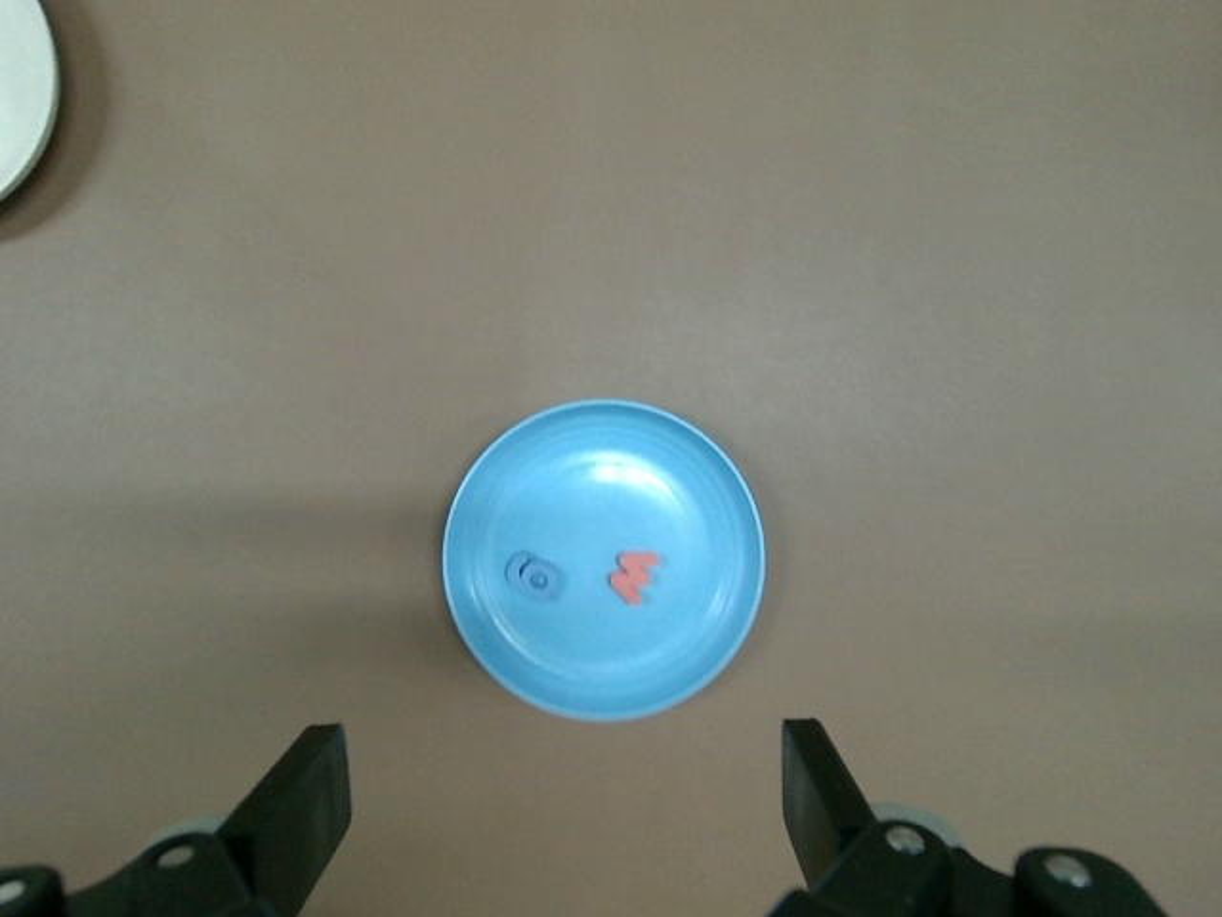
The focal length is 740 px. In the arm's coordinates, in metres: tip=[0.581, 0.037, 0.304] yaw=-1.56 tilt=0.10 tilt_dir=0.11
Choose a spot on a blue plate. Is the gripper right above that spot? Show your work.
Blue plate: pixel (604, 549)
Going straight down, the gripper lands at: (598, 546)
Error right in the image: about 0.003 m
Error up in the image: about -0.002 m
Image right, in the arm's axes = (cos(yaw), sin(yaw)) = (cos(-1.56), sin(-1.56)) = (0.011, -1.000)
Image up, in the arm's axes = (-sin(yaw), cos(yaw)) = (1.000, 0.011)
Move = error right * image right + error up * image up = 0.003 * (0.011, -1.000) + (-0.002) * (1.000, 0.011) = (-0.002, -0.003) m
New position = tip + move = (0.581, 0.037) + (-0.002, -0.003) = (0.579, 0.034) m
Distance to move = sqrt((-0.002)^2 + (-0.003)^2) = 0.004 m
Lined up (within 0.02 m)? 0.004 < 0.02, so yes
